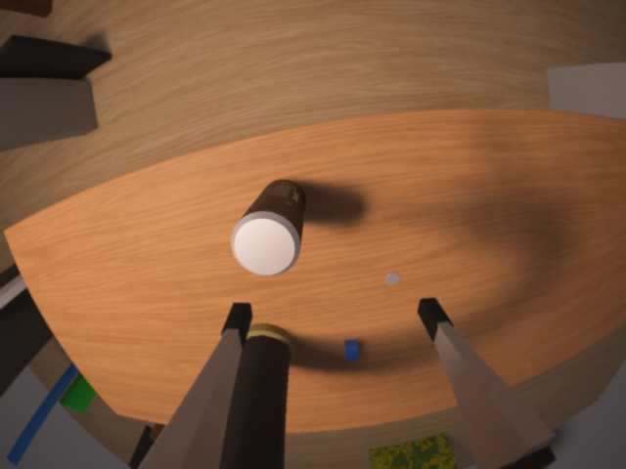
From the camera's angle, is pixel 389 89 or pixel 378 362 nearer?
pixel 378 362

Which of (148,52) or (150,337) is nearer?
(150,337)

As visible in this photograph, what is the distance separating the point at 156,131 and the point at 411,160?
1.24 meters

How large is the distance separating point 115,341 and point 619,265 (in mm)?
1137

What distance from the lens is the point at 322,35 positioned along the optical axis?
95.1 cm

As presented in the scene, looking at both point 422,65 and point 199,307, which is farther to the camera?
point 422,65

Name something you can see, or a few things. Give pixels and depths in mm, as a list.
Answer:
- coin (392, 278): 360 mm
- can (271, 230): 194 mm
- block (351, 350): 389 mm

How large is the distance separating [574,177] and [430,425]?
8.606ft

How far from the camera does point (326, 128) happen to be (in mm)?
292

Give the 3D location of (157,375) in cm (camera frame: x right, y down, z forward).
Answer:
(-32.2, 29.4, 46.1)

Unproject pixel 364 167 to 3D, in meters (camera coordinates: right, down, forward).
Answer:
(0.059, -0.077, 0.308)

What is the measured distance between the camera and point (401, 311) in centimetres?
38.4

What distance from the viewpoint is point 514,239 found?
339 mm

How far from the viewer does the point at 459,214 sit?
32.7cm

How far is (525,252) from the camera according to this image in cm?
34.7

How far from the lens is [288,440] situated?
6.734ft

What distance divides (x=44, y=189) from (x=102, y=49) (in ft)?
3.21

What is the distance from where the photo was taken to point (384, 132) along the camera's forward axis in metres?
0.29
